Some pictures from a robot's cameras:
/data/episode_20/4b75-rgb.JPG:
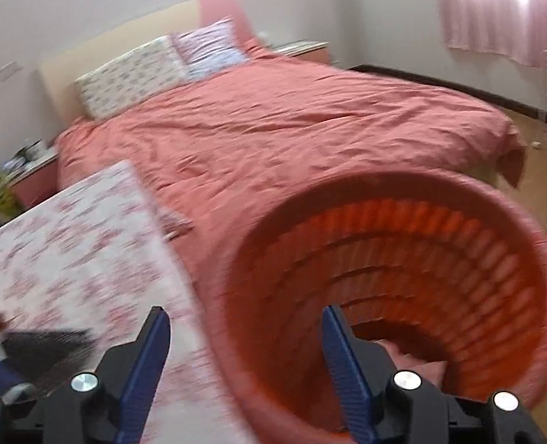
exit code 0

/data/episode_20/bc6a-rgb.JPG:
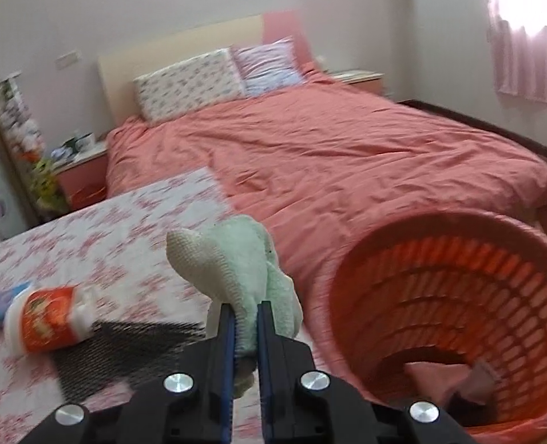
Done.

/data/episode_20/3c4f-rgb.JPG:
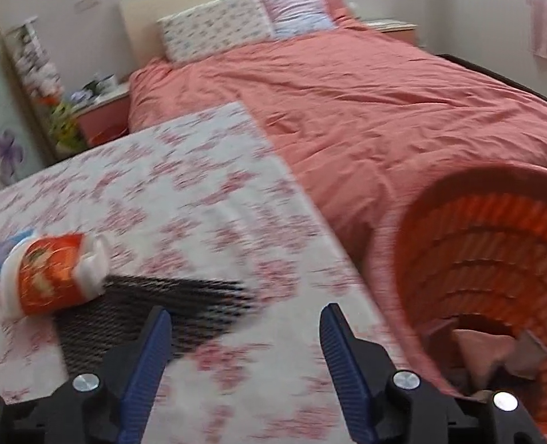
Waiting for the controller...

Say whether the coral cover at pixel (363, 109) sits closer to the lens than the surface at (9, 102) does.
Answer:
Yes
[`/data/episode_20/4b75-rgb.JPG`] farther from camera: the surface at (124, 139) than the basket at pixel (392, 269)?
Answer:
Yes
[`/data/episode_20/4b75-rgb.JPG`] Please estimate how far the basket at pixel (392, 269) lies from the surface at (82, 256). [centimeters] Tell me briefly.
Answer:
About 34.5 cm, straight-line.
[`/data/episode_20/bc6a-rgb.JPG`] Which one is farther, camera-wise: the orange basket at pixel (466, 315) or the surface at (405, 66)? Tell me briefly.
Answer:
Probably the surface at (405, 66).
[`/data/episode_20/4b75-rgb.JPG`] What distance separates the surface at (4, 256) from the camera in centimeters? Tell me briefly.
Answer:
37.8 cm or so.
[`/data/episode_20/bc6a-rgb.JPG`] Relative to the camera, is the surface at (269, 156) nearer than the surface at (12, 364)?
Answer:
No
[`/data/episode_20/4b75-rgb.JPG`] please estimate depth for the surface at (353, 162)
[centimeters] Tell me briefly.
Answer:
It's roughly 82.1 cm from the lens.
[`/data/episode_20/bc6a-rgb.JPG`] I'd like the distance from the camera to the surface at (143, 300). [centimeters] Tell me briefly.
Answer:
31.5 cm, roughly.
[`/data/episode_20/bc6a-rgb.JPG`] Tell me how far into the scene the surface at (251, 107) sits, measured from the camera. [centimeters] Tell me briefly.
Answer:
197.4 cm, roughly.
